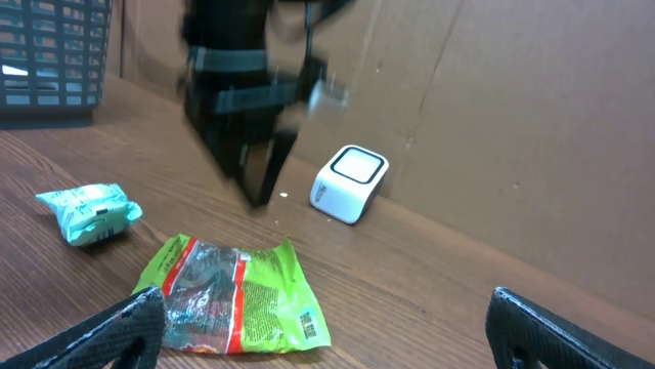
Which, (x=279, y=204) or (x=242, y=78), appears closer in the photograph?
(x=242, y=78)

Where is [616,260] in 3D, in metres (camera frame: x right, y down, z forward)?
(0.453, 0.120, 0.509)

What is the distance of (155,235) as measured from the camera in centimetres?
38.7

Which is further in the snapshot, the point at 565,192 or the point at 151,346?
the point at 565,192

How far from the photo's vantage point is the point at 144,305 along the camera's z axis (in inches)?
3.31

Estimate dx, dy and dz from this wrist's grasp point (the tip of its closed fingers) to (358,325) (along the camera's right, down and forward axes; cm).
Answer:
(3.6, 11.3, 24.9)

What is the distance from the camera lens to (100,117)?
649 millimetres

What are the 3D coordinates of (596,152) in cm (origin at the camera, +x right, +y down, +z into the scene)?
(40.6, -4.6, 49.1)

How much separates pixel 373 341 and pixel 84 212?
311 millimetres

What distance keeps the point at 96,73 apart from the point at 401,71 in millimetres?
546

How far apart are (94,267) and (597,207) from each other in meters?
0.67

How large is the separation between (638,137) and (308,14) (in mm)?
511

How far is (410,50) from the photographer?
580mm

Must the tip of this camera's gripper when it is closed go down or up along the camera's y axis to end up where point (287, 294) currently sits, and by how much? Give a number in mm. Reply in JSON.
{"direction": "down", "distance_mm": 75}

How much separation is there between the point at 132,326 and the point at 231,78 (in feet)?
0.59

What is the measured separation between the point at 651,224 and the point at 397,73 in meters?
0.45

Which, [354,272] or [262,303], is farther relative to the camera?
[354,272]

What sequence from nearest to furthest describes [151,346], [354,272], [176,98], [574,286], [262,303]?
[151,346] < [262,303] < [354,272] < [574,286] < [176,98]

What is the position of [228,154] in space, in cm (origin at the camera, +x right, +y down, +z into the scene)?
(-6.5, -2.0, 22.6)

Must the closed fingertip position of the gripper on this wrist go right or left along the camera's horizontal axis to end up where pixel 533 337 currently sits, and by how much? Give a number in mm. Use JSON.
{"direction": "right", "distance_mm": 48}

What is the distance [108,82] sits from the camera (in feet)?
2.86

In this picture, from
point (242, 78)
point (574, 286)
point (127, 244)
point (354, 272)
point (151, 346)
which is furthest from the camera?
point (574, 286)

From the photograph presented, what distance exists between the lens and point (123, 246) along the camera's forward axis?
0.36 meters

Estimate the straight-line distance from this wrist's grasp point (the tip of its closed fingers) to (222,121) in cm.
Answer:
15.8

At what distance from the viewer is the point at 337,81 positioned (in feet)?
2.15

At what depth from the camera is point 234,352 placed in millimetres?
268

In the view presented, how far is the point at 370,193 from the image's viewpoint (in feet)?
1.66
